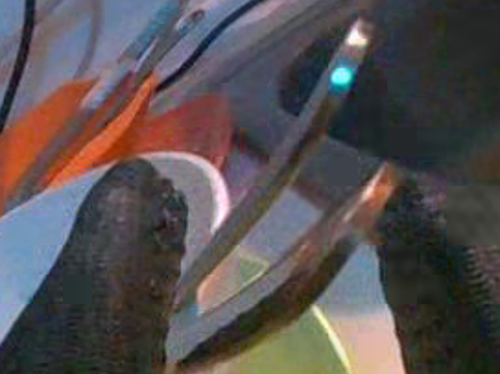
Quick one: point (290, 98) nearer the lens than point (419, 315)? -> no
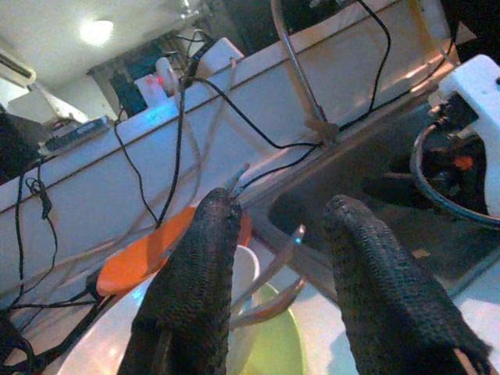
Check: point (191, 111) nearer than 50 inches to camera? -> yes
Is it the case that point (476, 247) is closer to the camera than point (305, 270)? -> yes
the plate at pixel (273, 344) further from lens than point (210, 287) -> yes
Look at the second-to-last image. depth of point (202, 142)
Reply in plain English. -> Depth: 16 inches.
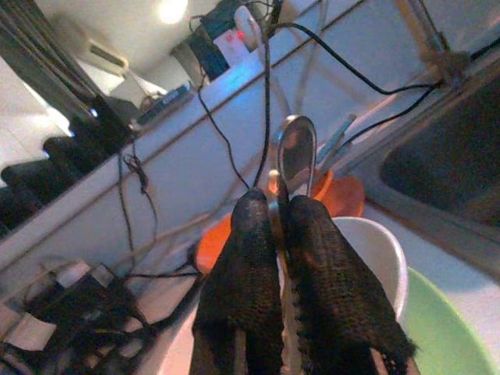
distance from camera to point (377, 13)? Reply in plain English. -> 20 inches or so.
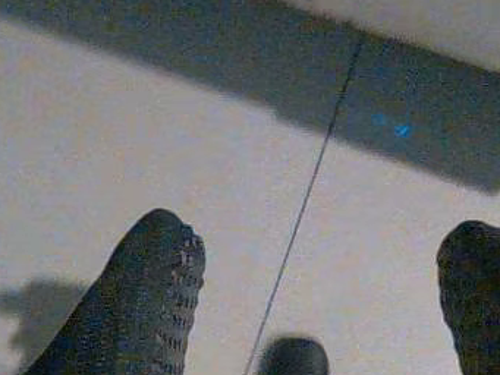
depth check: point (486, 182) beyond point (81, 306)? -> yes
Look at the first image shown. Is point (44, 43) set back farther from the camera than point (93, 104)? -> yes
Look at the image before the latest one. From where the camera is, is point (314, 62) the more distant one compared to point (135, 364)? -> yes
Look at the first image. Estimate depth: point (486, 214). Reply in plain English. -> Estimated at 3 inches.
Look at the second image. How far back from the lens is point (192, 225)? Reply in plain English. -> 3 inches or so.
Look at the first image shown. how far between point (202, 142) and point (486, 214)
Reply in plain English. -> 13 inches
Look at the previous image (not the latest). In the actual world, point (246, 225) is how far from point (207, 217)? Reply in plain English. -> About 19 inches, straight-line.
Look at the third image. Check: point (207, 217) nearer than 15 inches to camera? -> no
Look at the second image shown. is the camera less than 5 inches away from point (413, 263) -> yes
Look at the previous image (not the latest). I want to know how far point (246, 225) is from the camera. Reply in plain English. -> Maybe 3 inches.
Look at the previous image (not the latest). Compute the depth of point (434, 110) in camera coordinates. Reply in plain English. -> The camera is 19 inches from point (434, 110).
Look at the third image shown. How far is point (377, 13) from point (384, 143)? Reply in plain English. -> approx 9 inches
